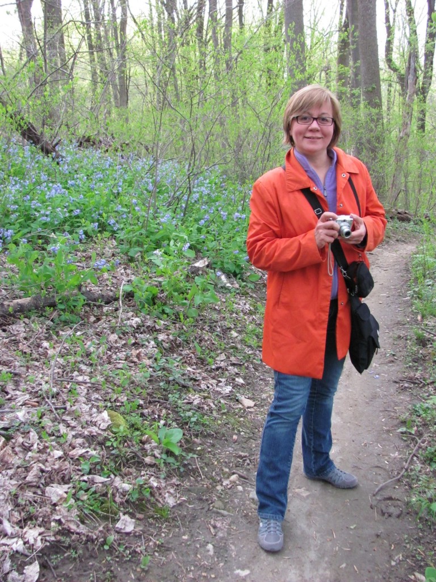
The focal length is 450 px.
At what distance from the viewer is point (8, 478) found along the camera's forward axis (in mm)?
2223

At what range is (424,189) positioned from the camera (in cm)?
1181

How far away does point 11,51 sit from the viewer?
8695mm

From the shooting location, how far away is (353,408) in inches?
140

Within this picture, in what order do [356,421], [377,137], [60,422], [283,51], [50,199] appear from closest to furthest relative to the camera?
[60,422] < [356,421] < [50,199] < [283,51] < [377,137]

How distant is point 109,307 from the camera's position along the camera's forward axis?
408 centimetres

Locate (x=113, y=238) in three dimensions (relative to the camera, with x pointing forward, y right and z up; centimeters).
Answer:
(555, -128, 64)

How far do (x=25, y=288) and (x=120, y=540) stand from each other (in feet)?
7.52

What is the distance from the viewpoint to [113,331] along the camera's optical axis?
376cm

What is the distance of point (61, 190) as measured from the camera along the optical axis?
5785mm

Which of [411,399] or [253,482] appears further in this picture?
[411,399]

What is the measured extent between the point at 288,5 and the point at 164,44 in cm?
608

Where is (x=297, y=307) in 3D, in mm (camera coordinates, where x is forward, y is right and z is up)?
(2107, 372, -75)

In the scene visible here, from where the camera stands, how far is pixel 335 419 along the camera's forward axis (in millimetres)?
3432

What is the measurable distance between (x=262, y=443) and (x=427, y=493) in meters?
1.05

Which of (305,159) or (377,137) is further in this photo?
(377,137)

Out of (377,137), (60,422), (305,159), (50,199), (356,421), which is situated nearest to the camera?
(305,159)

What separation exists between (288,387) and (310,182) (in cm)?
97

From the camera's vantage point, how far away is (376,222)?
88.0 inches

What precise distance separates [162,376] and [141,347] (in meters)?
0.39

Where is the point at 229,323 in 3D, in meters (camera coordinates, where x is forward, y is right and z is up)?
(4.57, 0.11, -0.32)

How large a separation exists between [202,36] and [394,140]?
261 inches
